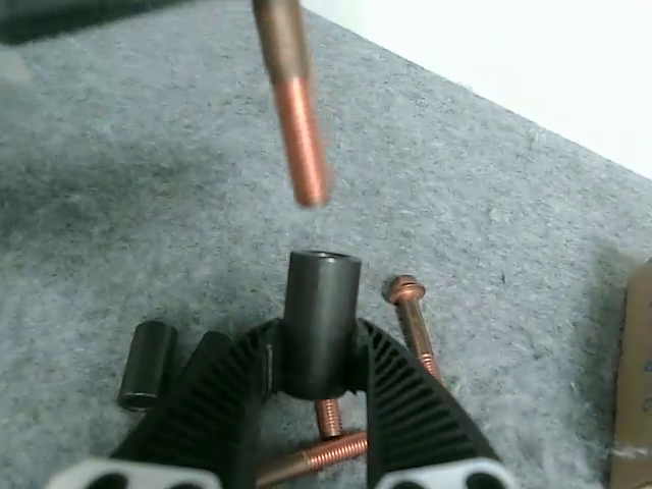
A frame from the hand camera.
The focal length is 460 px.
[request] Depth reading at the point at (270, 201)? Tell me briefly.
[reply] The depth at the point at (270, 201) is 11.3 in.
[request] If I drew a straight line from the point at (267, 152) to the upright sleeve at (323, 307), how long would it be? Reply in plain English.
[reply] Straight-line distance, the point at (267, 152) to the upright sleeve at (323, 307): 8.7 in.
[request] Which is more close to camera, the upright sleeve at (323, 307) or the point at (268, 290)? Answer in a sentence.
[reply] In this photo, of the upright sleeve at (323, 307) and the point at (268, 290), the one closer to the camera is the upright sleeve at (323, 307).
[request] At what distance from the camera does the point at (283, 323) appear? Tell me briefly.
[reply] The depth at the point at (283, 323) is 5.0 in.
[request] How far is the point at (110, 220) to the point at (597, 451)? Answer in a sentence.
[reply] A string stretched from the point at (110, 220) to the point at (597, 451) would measure 10.7 in.
